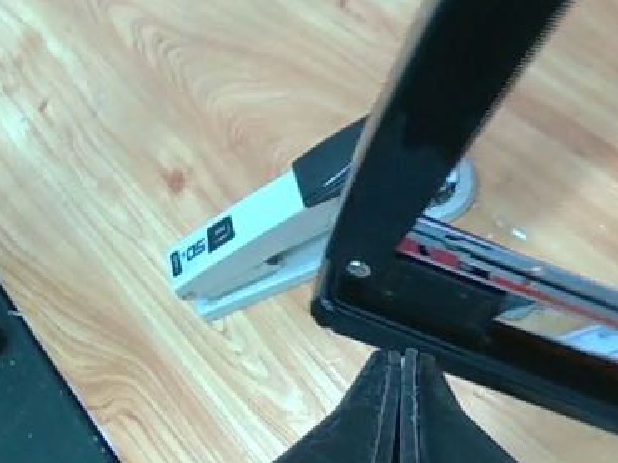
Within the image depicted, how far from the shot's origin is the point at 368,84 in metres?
0.393

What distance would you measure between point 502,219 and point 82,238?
0.791ft

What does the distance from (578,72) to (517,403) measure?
0.167 meters

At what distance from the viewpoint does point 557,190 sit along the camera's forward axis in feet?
1.056

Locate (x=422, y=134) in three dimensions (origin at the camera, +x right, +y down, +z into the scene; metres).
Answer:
(0.024, -0.020, 0.146)

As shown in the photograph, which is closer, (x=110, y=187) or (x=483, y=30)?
(x=483, y=30)

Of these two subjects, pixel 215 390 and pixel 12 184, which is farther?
pixel 12 184

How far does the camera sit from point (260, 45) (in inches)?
17.22

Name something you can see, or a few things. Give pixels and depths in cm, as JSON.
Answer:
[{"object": "silvery magazine rail", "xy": [568, 328], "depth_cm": 18.7}]

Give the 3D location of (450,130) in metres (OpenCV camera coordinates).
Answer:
(0.029, -0.020, 0.144)

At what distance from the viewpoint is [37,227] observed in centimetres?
44.7

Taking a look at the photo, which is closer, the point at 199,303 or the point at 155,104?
the point at 199,303

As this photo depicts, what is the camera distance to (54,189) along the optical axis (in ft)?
1.494

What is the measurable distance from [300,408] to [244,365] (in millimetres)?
39

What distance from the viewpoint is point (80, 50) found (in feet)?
1.640

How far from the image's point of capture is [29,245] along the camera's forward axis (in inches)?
17.45

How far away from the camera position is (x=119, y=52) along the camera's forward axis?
485 millimetres
